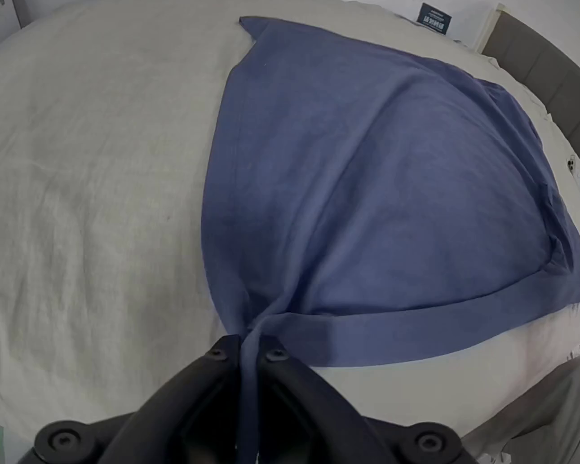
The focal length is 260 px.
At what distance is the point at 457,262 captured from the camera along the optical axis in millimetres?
182

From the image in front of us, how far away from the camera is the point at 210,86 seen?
0.213 meters

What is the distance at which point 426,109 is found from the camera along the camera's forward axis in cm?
26.6

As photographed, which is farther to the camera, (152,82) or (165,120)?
(152,82)

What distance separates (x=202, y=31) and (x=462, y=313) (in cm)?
44.9

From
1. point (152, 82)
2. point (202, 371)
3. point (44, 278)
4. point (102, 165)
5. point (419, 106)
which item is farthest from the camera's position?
point (419, 106)

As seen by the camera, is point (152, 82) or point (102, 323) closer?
point (102, 323)

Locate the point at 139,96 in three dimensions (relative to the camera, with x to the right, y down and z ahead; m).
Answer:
(-0.140, -0.132, 0.192)

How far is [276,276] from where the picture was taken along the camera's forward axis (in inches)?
5.62

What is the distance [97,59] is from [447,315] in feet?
1.544

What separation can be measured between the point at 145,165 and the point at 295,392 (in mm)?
168

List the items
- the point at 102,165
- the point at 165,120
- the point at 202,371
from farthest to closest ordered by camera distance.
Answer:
the point at 165,120 > the point at 102,165 > the point at 202,371

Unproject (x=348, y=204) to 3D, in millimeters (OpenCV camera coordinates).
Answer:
(41, -19, 176)

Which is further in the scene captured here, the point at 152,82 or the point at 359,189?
the point at 152,82

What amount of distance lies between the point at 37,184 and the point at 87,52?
0.269 m

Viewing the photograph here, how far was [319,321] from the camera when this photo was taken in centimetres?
13.7

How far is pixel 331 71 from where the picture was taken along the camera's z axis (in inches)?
10.10

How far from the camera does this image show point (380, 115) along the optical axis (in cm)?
23.2

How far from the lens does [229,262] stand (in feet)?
0.458

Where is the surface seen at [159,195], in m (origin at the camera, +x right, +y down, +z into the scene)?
(-0.084, -0.024, 0.148)

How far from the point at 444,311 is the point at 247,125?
0.205m

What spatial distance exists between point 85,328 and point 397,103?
34.4cm

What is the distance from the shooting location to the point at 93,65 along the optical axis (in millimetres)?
211
